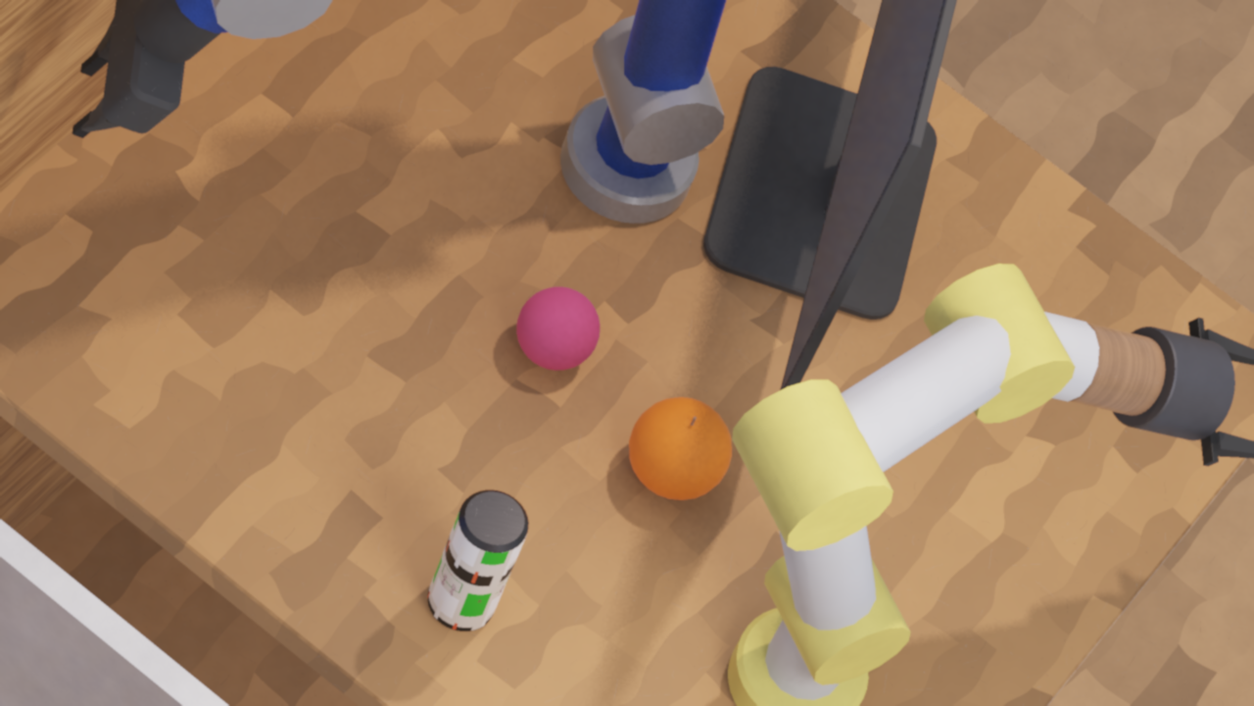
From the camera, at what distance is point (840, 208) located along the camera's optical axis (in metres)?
2.96

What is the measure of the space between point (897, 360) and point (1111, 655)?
1285 mm

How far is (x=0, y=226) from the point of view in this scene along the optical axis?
299.5 centimetres

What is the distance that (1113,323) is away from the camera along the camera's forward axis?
10.488 ft

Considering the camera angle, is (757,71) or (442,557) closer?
(442,557)

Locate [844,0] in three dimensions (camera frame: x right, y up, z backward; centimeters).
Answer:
(24.5, 39.6, -425.9)

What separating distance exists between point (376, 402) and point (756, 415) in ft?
1.70

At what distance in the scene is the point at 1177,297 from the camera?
10.586 feet

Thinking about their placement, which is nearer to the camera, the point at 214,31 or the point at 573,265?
the point at 214,31

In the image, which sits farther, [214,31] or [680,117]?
[680,117]

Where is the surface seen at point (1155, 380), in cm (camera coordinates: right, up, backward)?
(39.2, -2.1, -281.4)

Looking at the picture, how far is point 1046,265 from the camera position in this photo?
126.49 inches

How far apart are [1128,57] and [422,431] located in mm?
1566

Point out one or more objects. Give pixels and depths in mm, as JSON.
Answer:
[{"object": "can", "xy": [477, 560], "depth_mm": 2802}, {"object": "ball", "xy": [557, 328], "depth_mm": 2991}]

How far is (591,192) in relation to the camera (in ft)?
10.22

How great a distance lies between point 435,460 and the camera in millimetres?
2973

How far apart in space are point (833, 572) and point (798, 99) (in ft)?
2.19

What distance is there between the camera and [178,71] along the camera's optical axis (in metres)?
2.75
